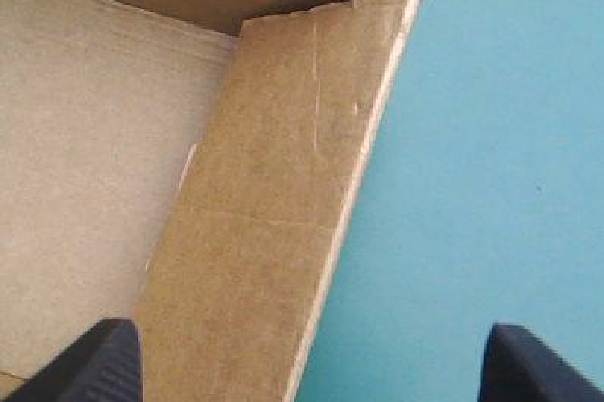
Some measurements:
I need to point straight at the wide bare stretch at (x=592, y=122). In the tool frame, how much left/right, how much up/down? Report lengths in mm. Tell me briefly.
Go 134 mm right and 27 mm down.
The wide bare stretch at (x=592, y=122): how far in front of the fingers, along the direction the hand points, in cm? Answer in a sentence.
The remaining forward travel before the fingers are even with the wide bare stretch at (x=592, y=122) is 23.6 cm.
